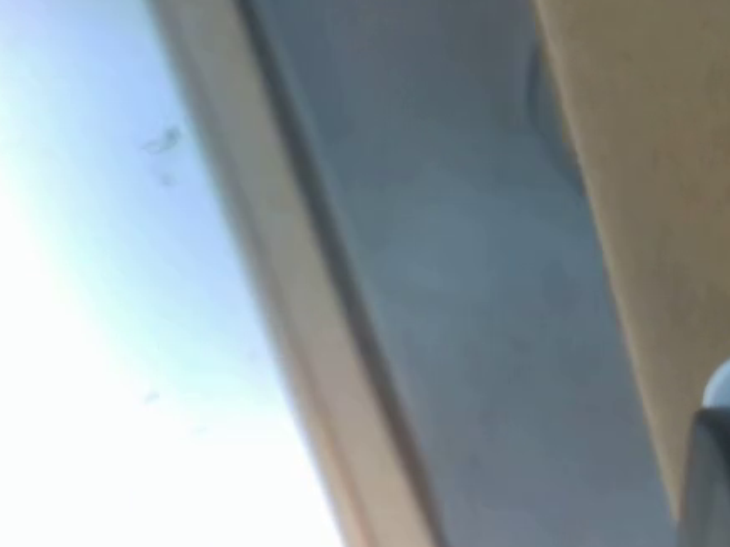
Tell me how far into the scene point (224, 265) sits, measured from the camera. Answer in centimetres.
Depth: 28.9 centimetres.
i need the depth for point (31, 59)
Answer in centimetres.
Point (31, 59) sits about 25.1 centimetres away.
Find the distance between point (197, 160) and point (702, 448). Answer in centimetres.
It's about 20.2 centimetres.
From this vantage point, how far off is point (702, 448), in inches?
It's roughly 4.3 inches from the lens.
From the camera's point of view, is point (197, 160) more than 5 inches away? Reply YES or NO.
YES
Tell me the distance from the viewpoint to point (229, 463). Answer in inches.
I'd estimate 11.1 inches.
